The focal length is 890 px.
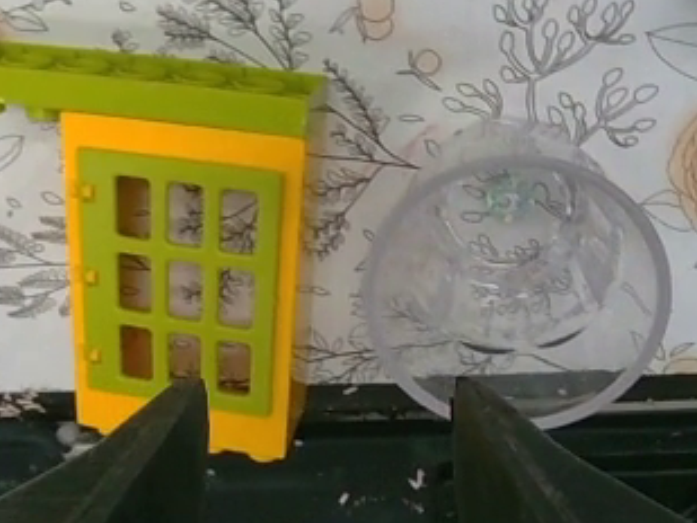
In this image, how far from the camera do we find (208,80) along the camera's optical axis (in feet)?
0.761

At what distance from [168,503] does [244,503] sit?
0.664 feet

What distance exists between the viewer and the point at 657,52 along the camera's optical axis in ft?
0.755

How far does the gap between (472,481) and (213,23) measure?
0.521ft

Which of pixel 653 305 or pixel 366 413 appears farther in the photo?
pixel 366 413

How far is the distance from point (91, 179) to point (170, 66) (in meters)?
0.038

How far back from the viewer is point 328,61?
0.796 feet

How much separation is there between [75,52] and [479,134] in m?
0.114

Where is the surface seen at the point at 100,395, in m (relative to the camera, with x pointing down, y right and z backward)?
(0.039, -0.072, -0.256)

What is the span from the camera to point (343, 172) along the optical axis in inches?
10.01

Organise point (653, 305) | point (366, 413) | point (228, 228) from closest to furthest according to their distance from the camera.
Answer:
point (228, 228) → point (653, 305) → point (366, 413)

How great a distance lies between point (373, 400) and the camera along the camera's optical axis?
28.7 centimetres

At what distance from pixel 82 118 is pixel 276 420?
0.320 feet

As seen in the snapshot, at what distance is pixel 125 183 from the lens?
0.230m

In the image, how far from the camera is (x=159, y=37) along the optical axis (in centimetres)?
24.6

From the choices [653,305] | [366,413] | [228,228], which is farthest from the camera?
[366,413]

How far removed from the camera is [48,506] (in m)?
0.089

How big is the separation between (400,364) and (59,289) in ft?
0.365

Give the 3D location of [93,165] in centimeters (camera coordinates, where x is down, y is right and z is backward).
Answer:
(-2.5, -6.6, -22.8)

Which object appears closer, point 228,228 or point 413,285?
point 228,228

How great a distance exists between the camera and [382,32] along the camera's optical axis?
23.8 centimetres

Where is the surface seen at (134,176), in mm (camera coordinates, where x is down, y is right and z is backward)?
(-22, -55, -227)

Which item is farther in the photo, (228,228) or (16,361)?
(16,361)
